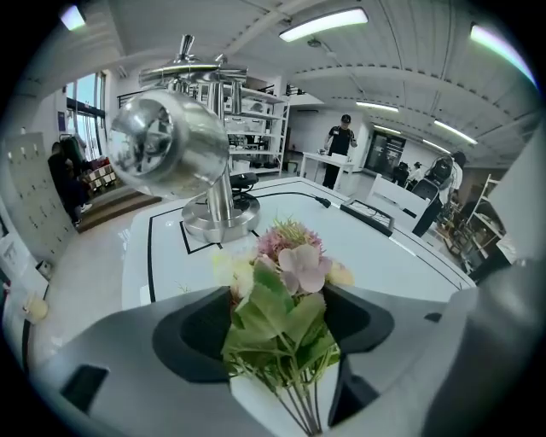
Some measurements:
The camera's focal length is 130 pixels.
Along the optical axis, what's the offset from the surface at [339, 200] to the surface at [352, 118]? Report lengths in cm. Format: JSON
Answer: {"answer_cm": 347.9}
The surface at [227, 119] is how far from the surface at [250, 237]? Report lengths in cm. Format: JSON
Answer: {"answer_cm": 282.2}
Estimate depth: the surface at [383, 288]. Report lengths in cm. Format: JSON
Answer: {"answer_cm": 15.5}
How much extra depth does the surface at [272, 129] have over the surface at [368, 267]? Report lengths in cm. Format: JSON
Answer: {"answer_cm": 287.6}
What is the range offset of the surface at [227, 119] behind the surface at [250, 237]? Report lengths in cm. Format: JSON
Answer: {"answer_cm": 178.2}
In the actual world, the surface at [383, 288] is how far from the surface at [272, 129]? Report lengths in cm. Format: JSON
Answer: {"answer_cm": 392.4}
